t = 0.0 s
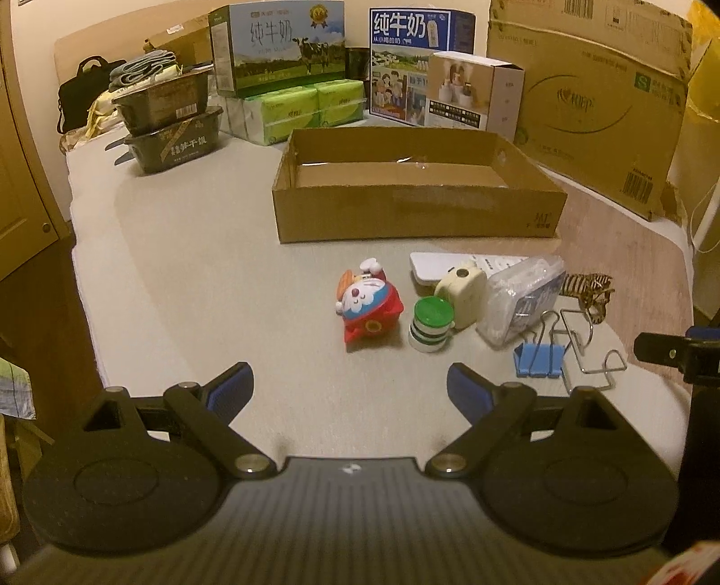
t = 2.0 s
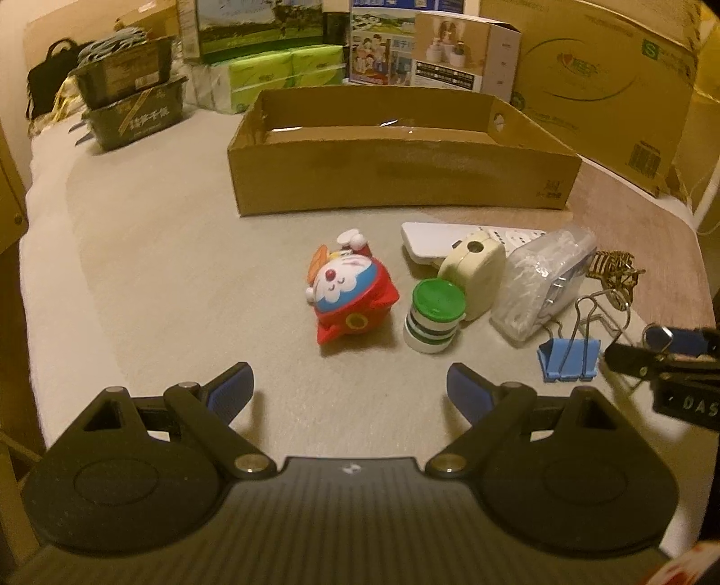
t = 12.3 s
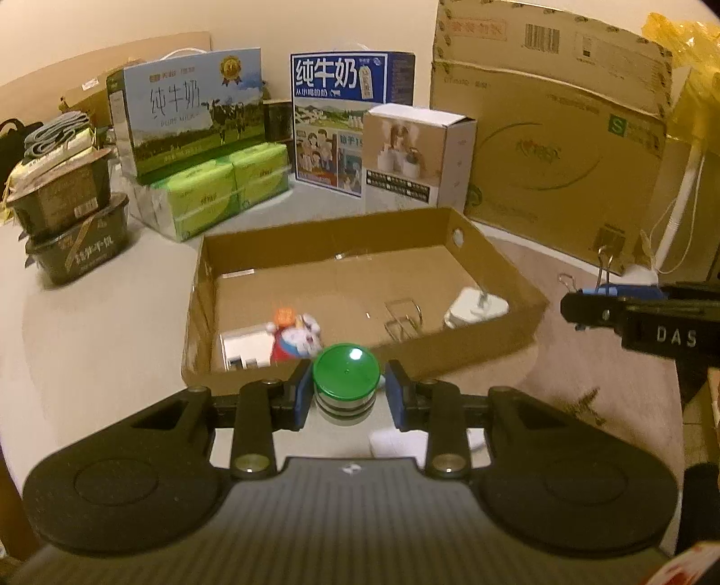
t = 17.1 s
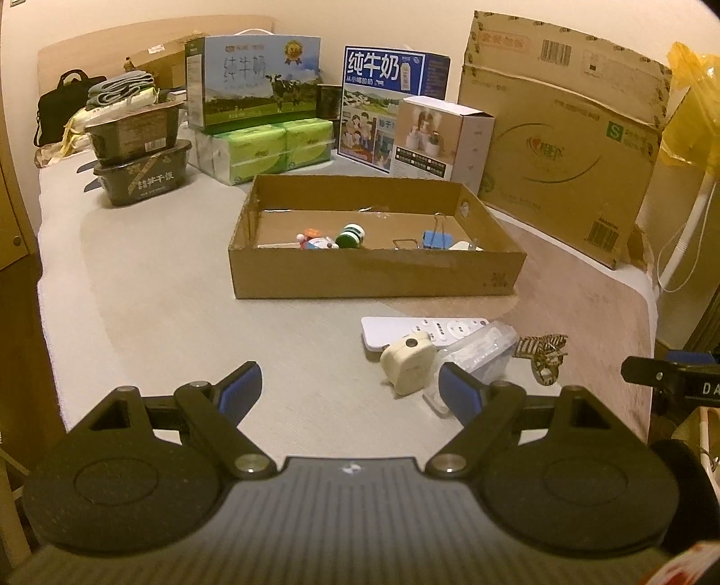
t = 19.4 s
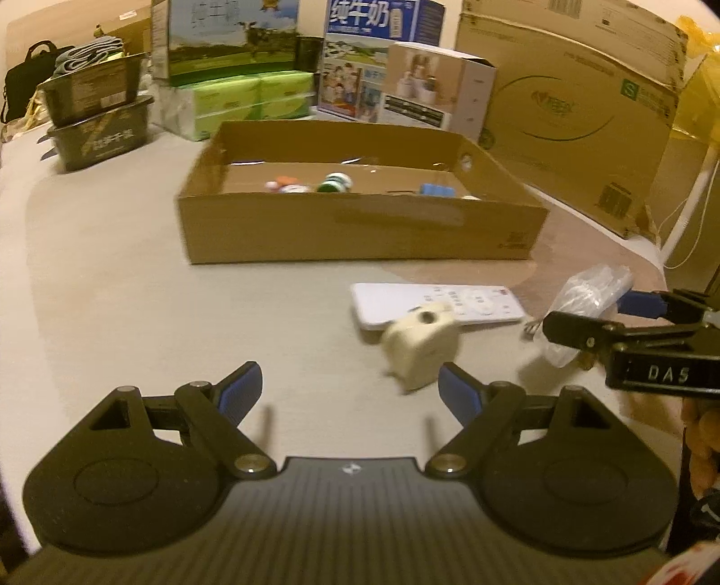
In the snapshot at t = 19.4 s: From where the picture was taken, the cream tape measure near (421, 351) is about 17.2 cm away.
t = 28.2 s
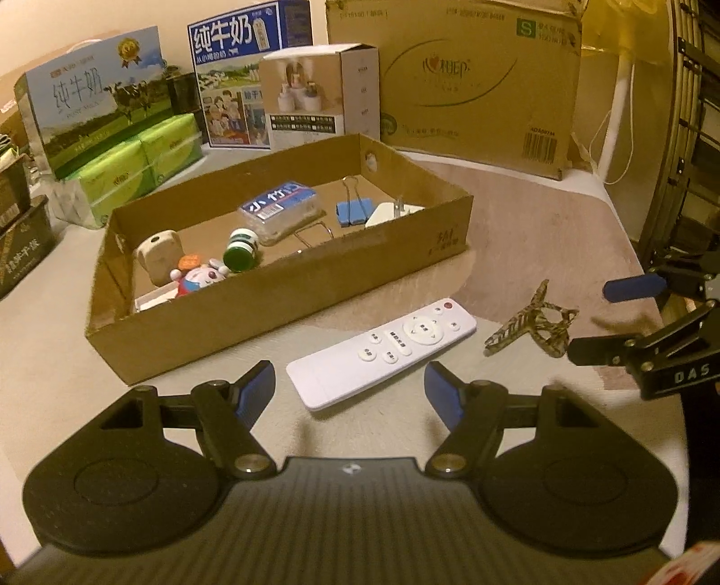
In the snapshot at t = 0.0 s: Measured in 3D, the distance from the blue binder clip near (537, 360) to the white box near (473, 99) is 43.1 cm.
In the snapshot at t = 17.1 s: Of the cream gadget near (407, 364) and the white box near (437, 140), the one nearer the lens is the cream gadget.
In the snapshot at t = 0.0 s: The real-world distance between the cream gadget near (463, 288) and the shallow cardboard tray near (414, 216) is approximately 12.2 cm.
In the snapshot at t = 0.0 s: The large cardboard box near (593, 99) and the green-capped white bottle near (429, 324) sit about 51.9 cm from each other.
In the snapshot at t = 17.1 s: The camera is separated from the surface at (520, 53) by 43.0 cm.
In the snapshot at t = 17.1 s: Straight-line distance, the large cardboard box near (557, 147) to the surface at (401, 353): 48.0 cm.
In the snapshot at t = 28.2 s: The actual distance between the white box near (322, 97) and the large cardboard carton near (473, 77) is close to 22.4 cm.
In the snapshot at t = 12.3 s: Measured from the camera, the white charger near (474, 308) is 32.5 cm away.
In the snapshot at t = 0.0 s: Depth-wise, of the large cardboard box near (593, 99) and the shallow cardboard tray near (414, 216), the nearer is the shallow cardboard tray.
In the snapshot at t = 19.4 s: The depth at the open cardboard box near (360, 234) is 26.3 cm.
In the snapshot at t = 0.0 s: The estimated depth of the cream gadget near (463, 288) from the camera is 23.7 cm.
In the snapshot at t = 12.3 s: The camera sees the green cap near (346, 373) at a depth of 13.5 cm.
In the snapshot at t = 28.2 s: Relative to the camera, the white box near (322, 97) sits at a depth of 38.4 cm.
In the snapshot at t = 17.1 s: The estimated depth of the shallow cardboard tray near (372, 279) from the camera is 34.6 cm.
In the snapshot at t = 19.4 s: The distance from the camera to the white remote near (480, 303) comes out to 24.5 cm.
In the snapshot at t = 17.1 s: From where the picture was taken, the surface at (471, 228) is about 48.6 cm away.
